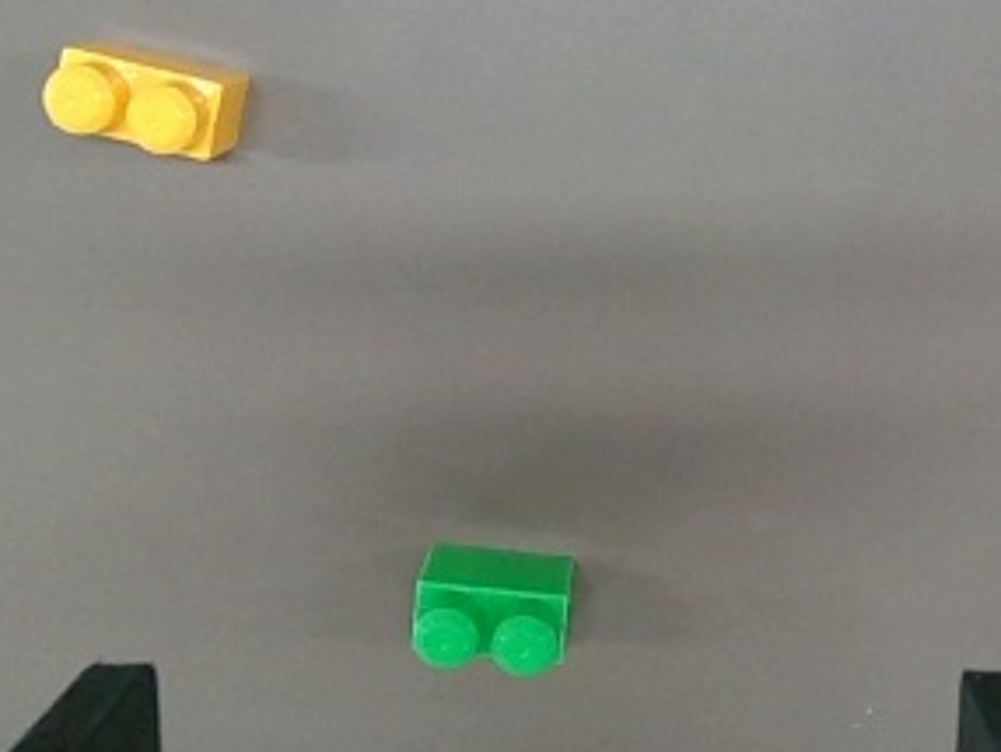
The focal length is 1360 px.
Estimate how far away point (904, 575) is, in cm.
59.7
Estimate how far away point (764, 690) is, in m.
0.607
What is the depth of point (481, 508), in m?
0.590
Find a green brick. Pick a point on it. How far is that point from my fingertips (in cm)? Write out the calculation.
Where the fingertips would meet: at (566, 702), depth ≈ 16.4 cm
Green brick: at (495, 603), depth ≈ 55.4 cm
Forward = object depth - fingertip depth = 55.4 - 16.4 = 39.0 cm
Right of the fingertips ≈ -5.3 cm
Down from the fingertips ≈ 10.7 cm
Total distance = sqrt(forward^2 + right^2 + down^2) = sqrt(39.0^2 + (-5.3)^2 + 10.7^2) = 40.8 cm
